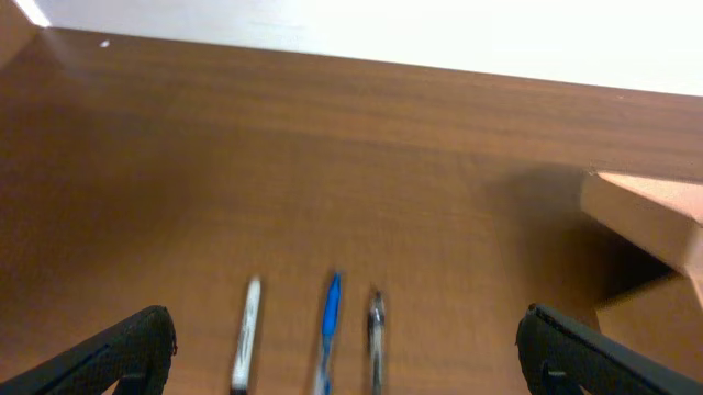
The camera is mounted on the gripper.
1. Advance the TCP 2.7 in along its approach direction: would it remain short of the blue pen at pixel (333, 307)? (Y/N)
Y
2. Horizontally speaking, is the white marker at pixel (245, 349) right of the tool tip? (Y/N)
N
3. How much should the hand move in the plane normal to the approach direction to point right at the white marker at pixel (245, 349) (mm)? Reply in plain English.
The alignment correction needed for the white marker at pixel (245, 349) in the gripper frame is 87 mm to the left and 167 mm down.
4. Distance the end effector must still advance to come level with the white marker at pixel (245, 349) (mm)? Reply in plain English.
Moving straight along its axis, the tool tip reaches the level of the white marker at pixel (245, 349) after 136 mm.
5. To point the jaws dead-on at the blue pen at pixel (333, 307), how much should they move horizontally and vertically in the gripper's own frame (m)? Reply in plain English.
The alignment correction needed for the blue pen at pixel (333, 307) in the tool frame is 0.016 m to the left and 0.150 m down.
